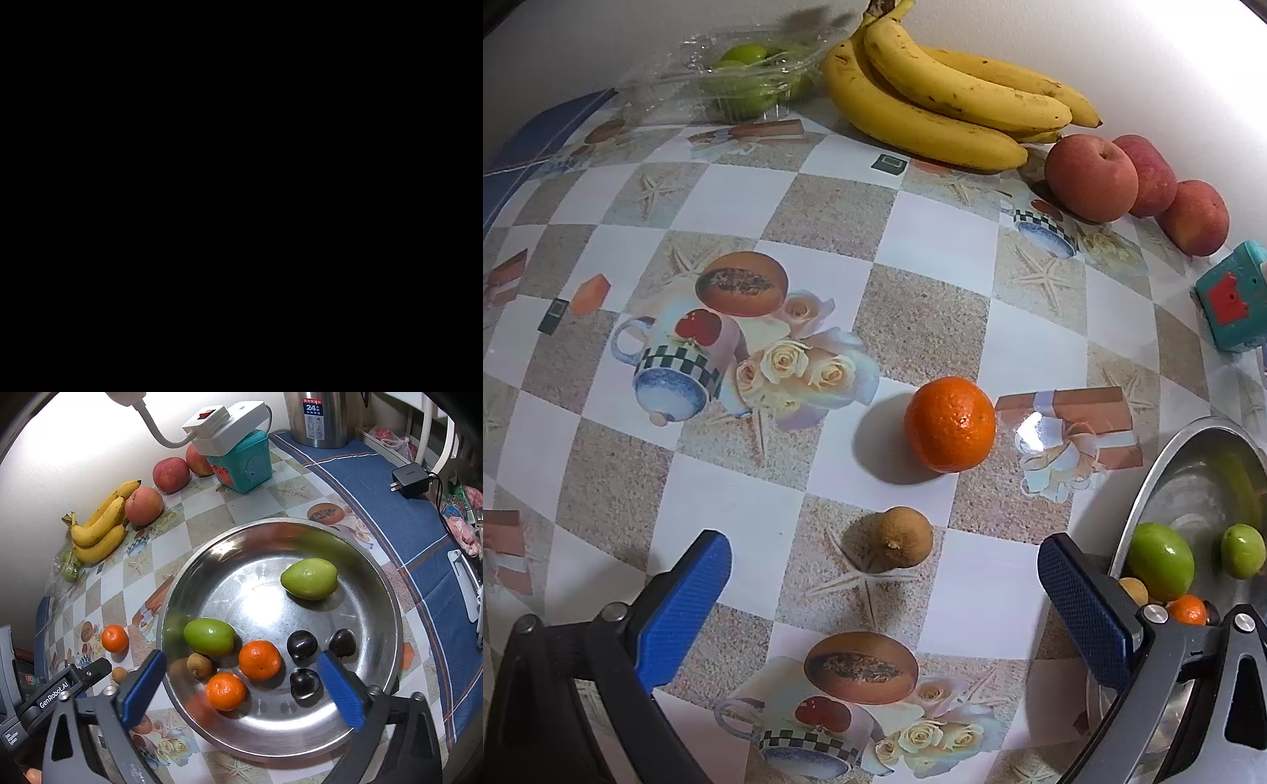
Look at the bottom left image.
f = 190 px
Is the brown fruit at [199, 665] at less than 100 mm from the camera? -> No
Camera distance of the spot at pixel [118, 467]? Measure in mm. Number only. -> 263
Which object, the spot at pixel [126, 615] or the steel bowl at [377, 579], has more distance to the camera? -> spot at pixel [126, 615]
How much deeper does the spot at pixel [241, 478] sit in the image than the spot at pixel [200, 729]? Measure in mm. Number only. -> 87
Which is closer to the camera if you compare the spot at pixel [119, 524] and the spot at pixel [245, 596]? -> spot at pixel [245, 596]
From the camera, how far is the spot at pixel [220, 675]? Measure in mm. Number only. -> 158
